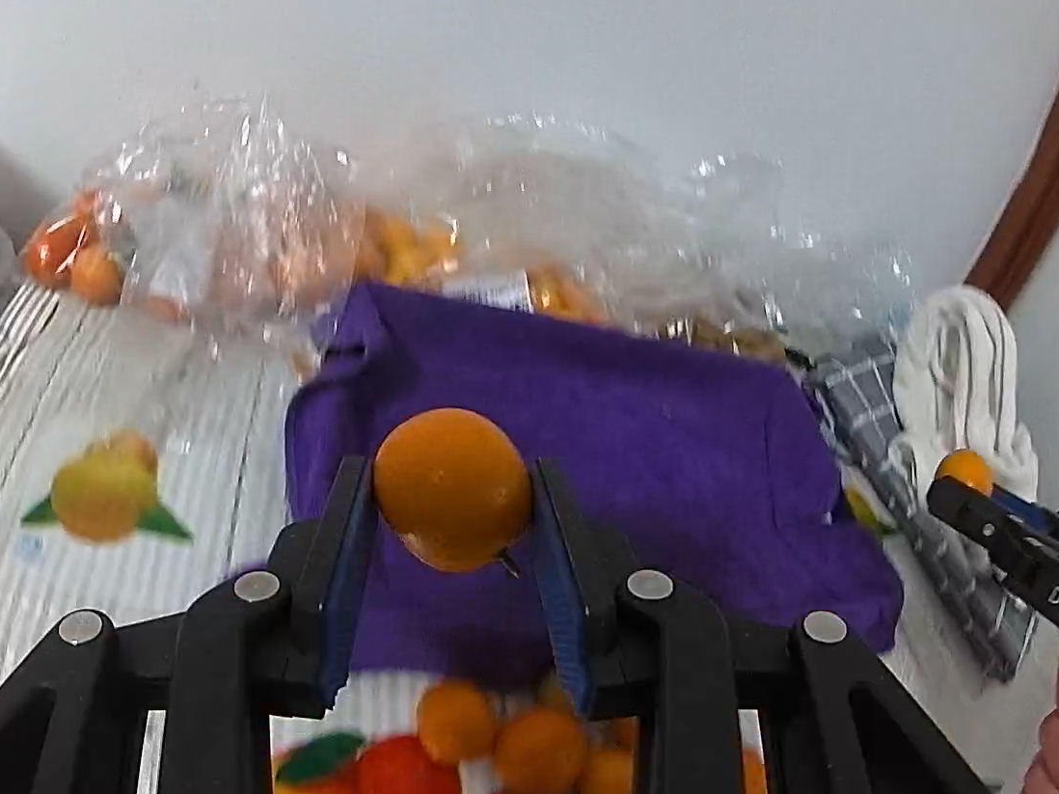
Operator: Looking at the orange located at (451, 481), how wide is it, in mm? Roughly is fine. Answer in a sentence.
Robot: I'd put it at 28 millimeters.
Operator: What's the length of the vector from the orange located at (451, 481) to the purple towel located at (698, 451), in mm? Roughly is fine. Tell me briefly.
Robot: Straight line: 307 millimeters.
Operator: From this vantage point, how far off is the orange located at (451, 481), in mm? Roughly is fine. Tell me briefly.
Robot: Maybe 106 millimeters.
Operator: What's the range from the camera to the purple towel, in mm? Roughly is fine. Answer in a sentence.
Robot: That's 360 millimeters.
